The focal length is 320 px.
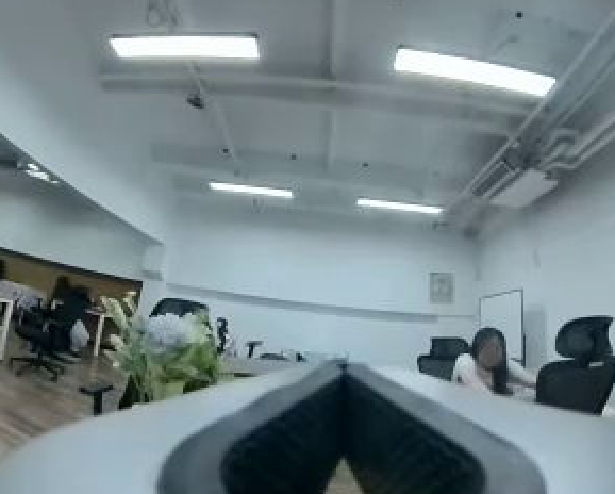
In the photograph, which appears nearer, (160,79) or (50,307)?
(160,79)

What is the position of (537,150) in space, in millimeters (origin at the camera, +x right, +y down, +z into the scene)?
(2436, -993, 2808)

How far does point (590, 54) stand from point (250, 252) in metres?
5.165

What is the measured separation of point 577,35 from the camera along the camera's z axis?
1.870m

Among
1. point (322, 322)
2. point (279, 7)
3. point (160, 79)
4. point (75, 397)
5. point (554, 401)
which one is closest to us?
point (554, 401)

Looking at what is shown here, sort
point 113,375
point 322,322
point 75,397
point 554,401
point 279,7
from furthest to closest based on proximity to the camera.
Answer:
point 322,322 → point 113,375 → point 75,397 → point 279,7 → point 554,401

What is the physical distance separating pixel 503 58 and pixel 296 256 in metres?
4.020

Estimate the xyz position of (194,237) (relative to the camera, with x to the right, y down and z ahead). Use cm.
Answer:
(-193.3, -14.4, 539.9)

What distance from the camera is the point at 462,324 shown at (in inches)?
196.00

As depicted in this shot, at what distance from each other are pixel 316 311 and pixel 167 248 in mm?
2732

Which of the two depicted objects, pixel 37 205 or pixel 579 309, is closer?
pixel 579 309

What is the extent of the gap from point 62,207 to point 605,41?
26.480 feet

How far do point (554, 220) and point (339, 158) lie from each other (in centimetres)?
296.4

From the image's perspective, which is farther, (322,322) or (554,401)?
(322,322)

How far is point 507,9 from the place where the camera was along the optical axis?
1905 millimetres

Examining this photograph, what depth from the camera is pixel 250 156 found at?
14.935 ft

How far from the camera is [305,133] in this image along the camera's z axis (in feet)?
12.820

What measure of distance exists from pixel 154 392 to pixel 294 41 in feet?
10.130

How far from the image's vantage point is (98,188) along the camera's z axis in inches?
143.76

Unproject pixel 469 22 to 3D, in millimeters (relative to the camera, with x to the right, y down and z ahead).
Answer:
(1356, -1898, 2126)

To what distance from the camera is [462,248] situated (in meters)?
5.210

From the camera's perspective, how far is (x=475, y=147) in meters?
3.627

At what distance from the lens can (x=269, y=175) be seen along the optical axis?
4492 mm
